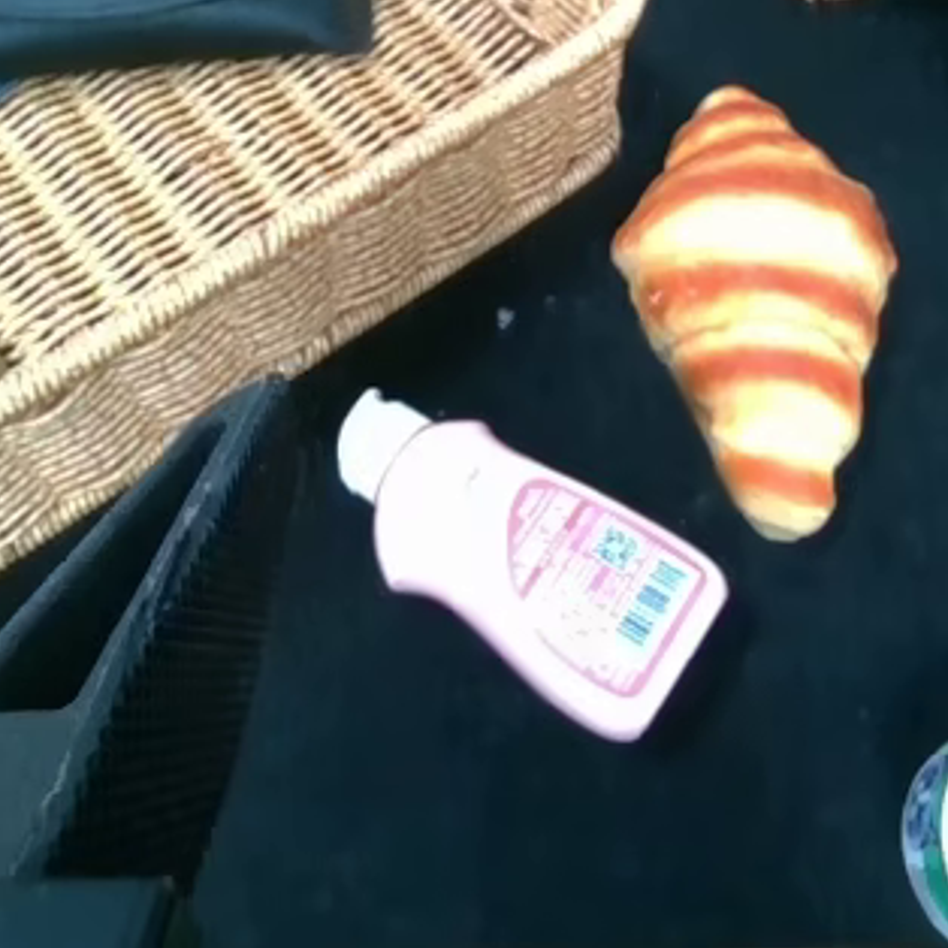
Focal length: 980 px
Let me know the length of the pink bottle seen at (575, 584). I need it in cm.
Around 11.0 cm
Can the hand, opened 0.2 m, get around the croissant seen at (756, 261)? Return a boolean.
True
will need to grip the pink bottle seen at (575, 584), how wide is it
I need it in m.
Around 0.045 m
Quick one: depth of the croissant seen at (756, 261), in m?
Around 0.276 m
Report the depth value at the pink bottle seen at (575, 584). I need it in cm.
Around 25.0 cm
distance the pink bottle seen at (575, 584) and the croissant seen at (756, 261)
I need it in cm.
Around 10.4 cm
